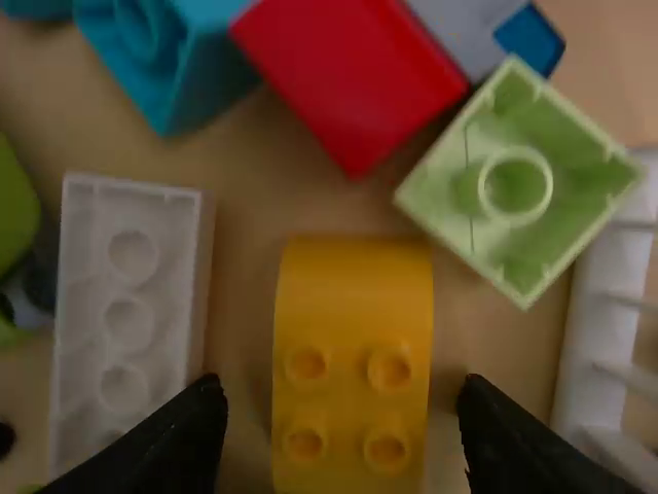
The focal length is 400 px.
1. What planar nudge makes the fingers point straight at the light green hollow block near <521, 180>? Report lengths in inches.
Right: 1.4 inches / up: 2.0 inches.
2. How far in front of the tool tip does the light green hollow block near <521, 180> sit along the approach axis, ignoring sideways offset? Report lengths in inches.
Roughly 0.2 inches.
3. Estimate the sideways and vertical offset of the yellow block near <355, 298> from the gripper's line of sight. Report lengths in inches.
Right: 0.1 inches / up: 1.2 inches.
